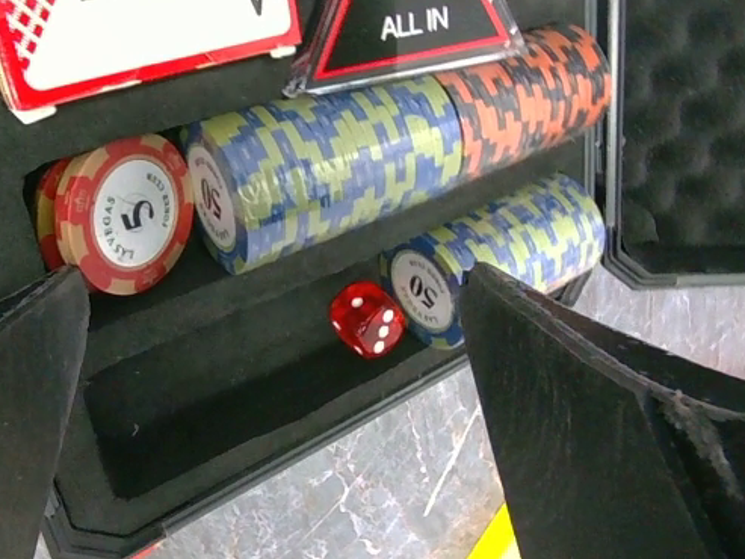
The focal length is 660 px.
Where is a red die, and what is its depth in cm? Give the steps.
Pixel: (366, 316)
Edge pixels: (338, 294), (395, 343)
Apparent size = √((395 − 338)² + (343 − 294)²) = 75 px
Real size ≈ 2.4 cm
Depth = focal length × real size ÷ apparent size = 660 × 2.4 ÷ 75 = 21.1 cm
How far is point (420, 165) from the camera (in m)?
0.166
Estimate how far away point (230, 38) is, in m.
0.141
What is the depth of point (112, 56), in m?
0.129
